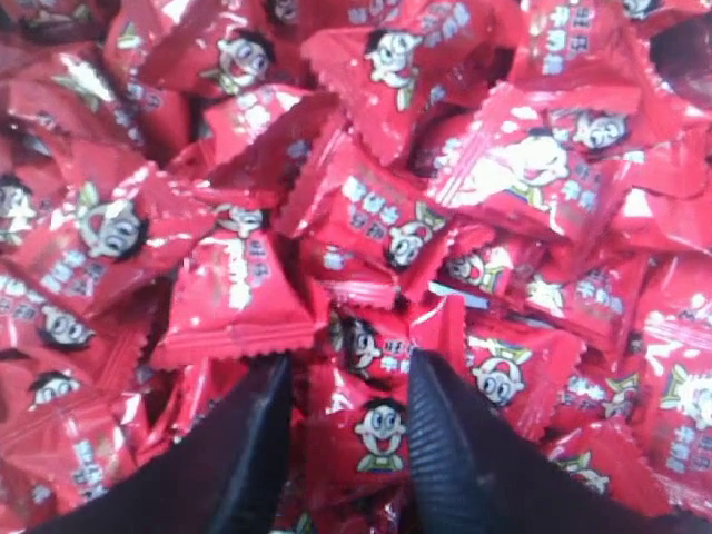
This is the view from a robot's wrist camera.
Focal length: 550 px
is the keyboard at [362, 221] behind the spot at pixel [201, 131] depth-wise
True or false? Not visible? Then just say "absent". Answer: absent
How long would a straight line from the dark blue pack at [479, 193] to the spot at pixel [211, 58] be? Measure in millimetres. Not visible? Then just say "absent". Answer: absent
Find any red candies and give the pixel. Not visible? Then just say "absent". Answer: [378, 223]
